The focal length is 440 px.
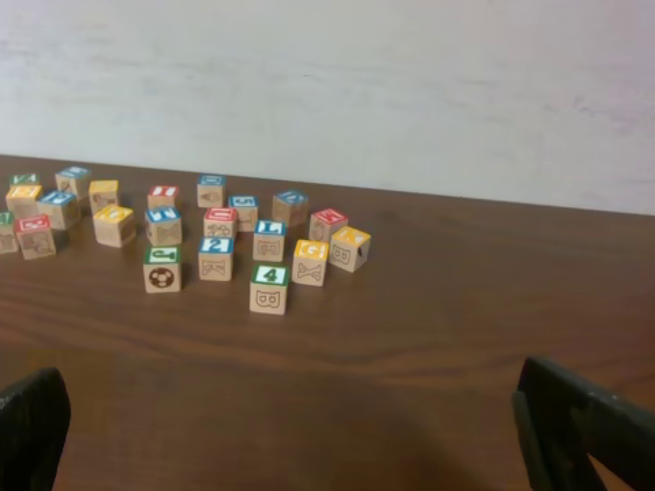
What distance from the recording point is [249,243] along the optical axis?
1.540ft

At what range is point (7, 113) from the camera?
1.862 ft

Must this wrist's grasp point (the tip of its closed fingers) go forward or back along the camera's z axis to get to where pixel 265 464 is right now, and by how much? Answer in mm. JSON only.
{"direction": "forward", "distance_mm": 164}

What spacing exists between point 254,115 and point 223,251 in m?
0.255

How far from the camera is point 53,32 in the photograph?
0.519 m

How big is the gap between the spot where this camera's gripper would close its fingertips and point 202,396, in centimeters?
22.3

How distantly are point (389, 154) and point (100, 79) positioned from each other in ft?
1.297

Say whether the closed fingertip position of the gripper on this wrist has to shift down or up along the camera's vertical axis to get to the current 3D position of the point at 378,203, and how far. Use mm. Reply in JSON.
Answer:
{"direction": "up", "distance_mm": 89}

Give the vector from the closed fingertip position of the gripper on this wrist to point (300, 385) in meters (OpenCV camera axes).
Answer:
(-0.010, 0.065, 0.220)

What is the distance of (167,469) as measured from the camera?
0.246 metres

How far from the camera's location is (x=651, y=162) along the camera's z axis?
0.620 m

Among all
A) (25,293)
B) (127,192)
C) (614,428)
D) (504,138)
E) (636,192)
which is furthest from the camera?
(636,192)

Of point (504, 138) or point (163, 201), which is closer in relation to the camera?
point (163, 201)

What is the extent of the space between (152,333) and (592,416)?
31.9 cm

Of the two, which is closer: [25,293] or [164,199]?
[25,293]

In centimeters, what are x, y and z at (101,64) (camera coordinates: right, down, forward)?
(-29.0, -23.3, 53.9)

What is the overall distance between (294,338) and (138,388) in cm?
12.1

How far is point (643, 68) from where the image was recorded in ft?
1.833

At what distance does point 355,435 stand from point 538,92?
0.486 m

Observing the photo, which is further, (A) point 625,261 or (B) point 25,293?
(A) point 625,261

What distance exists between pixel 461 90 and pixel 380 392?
0.409 metres

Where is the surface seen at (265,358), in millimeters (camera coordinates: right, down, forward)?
(-47, 85, 331)

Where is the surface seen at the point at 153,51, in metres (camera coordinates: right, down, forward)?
(-0.218, -0.244, 0.533)

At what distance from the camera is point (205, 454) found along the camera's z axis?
0.257 m

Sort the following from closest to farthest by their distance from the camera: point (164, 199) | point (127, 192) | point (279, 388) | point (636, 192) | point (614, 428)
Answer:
point (614, 428)
point (279, 388)
point (164, 199)
point (127, 192)
point (636, 192)

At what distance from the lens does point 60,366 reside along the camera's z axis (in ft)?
0.972

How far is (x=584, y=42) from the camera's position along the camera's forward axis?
0.543 metres
